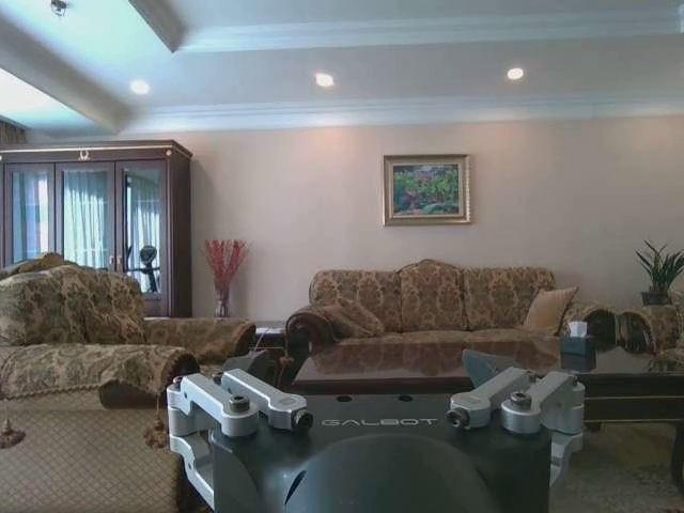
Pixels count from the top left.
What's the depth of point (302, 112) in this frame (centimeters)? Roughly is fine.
384 cm
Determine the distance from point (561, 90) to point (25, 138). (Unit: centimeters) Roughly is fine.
489 cm
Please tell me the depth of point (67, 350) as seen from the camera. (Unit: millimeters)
1512 mm
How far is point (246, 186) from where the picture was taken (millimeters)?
3846 mm
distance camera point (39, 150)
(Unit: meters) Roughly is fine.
3.43 m
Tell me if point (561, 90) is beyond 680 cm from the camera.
No
